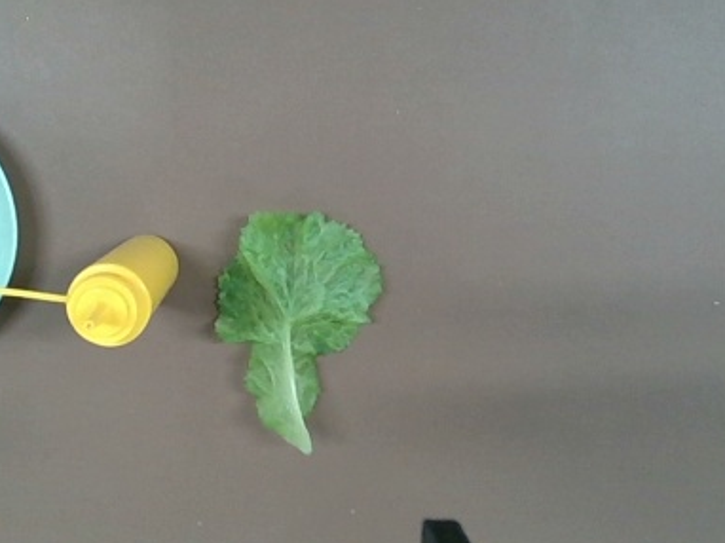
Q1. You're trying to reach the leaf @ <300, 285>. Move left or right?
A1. right

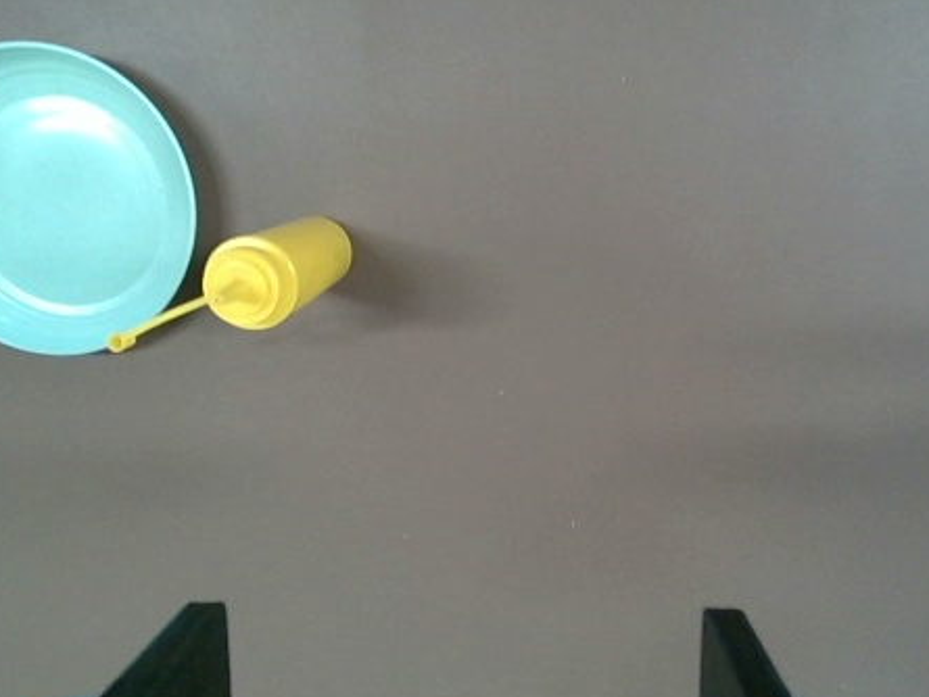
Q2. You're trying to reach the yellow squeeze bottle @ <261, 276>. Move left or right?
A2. left

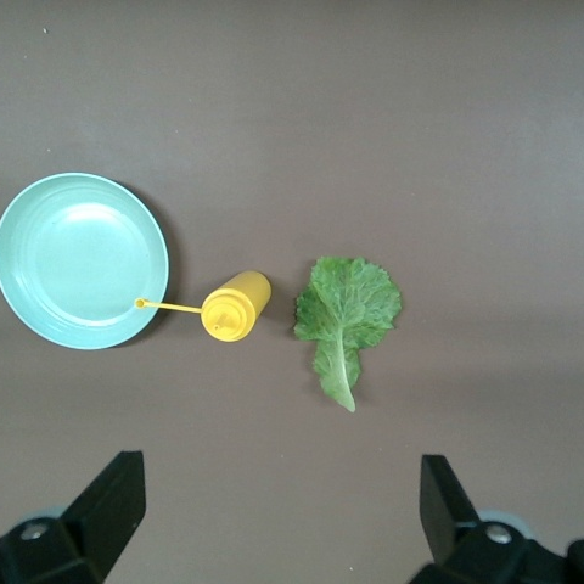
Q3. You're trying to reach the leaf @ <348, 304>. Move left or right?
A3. right

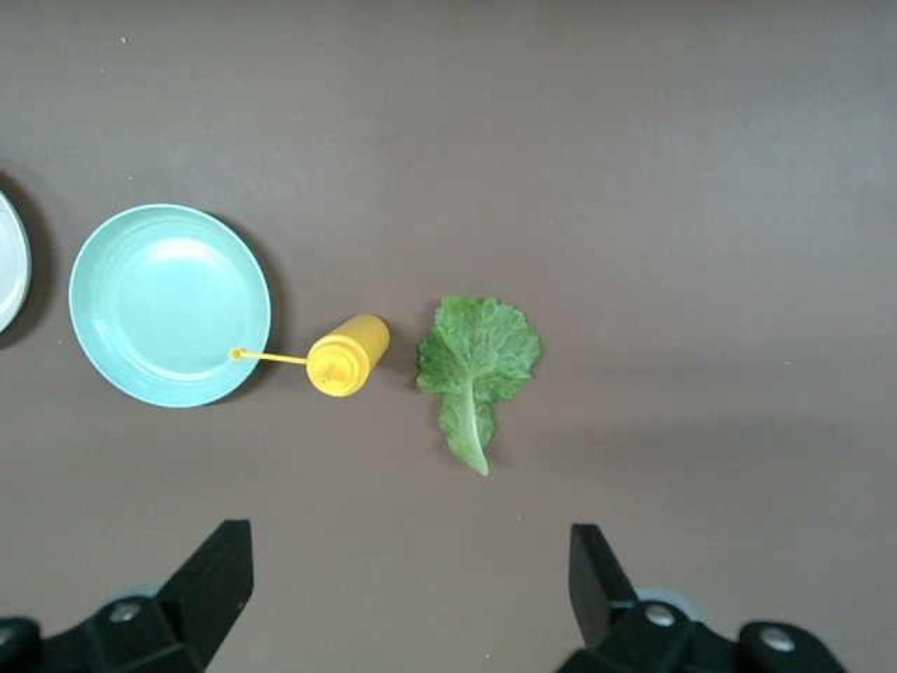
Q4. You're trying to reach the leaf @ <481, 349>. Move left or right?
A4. right

